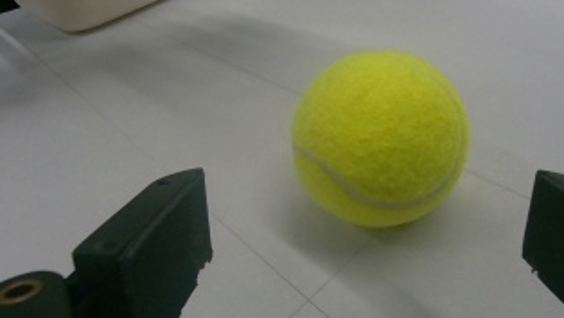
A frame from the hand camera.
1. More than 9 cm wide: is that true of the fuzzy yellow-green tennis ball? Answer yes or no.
No.
